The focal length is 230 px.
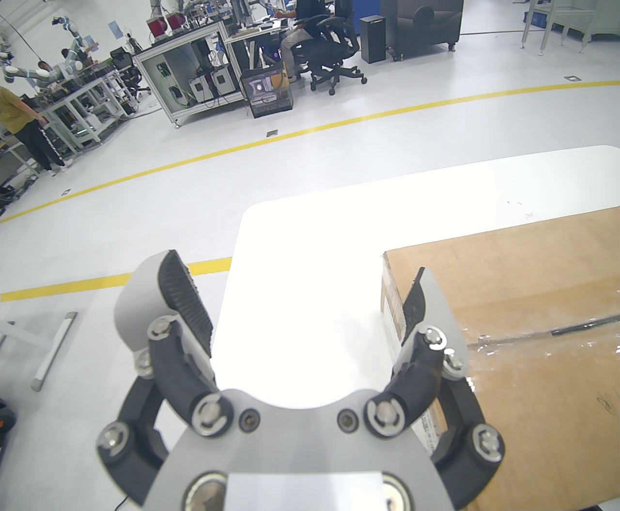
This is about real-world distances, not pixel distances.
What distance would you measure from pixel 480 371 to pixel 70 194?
3803 millimetres

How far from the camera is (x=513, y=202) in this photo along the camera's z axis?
461 millimetres

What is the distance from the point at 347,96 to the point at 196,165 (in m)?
1.724

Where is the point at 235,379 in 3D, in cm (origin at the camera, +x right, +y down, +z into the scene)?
(-10.5, 19.5, 36.3)

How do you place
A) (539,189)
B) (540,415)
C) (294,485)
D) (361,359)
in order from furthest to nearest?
(539,189)
(361,359)
(540,415)
(294,485)

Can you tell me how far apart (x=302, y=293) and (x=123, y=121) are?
16.767 ft

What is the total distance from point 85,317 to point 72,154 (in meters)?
3.554

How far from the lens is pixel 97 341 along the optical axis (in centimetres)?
129.1

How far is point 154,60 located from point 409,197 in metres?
3.417

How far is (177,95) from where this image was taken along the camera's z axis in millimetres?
2717

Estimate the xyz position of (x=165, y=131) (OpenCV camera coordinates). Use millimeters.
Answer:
(-1793, -1669, 2966)

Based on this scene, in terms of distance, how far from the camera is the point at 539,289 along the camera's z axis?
206 mm

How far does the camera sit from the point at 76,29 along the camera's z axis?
9.625 feet

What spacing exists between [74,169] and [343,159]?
376.9 cm

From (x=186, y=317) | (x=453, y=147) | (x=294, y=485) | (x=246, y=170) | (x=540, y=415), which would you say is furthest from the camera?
(x=246, y=170)

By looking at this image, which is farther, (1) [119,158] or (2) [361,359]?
(1) [119,158]

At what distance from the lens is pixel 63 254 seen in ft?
6.100

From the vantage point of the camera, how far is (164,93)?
2680 millimetres

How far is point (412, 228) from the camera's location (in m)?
0.476

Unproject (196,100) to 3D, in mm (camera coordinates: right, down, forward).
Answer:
(-1310, -1958, 2796)

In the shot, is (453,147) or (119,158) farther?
(119,158)

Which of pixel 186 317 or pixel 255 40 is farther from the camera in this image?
pixel 255 40

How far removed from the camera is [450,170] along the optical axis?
555 millimetres
